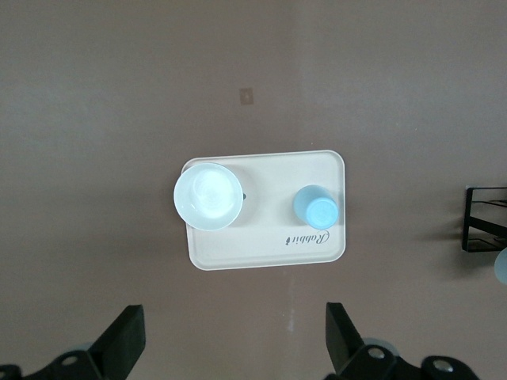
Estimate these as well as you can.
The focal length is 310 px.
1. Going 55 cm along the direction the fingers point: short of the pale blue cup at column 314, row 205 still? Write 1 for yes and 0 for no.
0
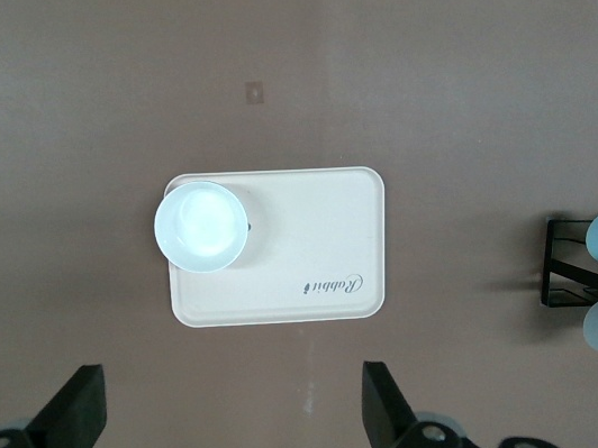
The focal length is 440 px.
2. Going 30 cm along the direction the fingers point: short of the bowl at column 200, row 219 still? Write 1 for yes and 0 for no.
1
